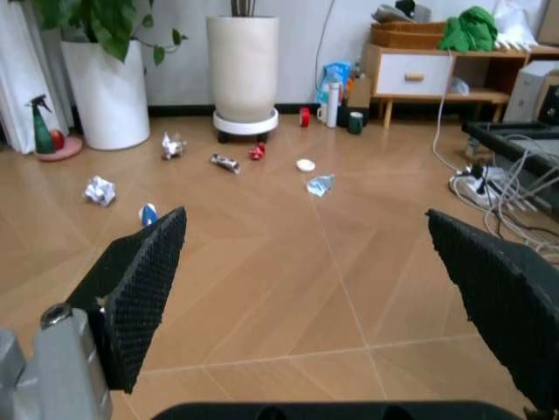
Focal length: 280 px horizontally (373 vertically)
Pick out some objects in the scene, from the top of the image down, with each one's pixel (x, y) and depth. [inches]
1. green cloth: [475, 29], 69.4 in
2. white plant pot: [244, 51], 56.1 in
3. wooden cabinet: [396, 74], 69.9 in
4. white plant pot: [109, 94], 56.6 in
5. white bottle: [332, 109], 73.0 in
6. red tape roll: [304, 113], 73.4 in
7. dark green cup: [355, 120], 69.9 in
8. green spray bottle: [44, 144], 55.3 in
9. crumpled red can: [258, 152], 57.9 in
10. white round lid: [305, 164], 55.8 in
11. white power strip: [485, 192], 47.5 in

